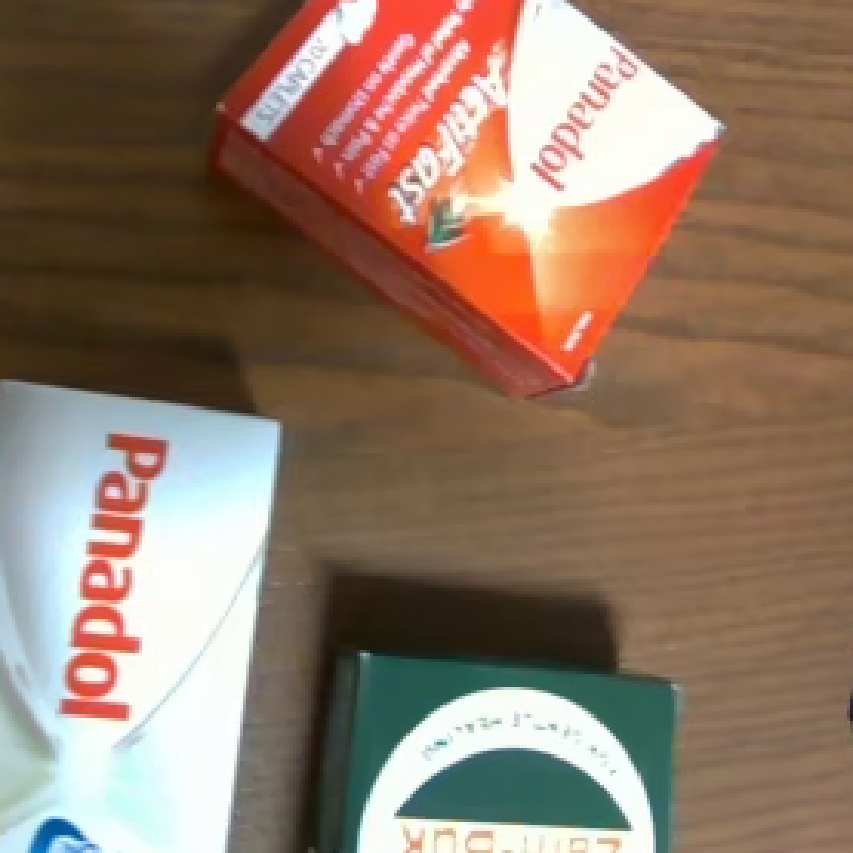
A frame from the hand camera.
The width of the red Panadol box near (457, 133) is 85 mm.
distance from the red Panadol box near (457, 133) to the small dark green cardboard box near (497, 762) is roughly 118 mm
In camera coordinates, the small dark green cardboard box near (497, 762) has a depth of 179 mm.
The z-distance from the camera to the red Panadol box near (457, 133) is 198 mm.
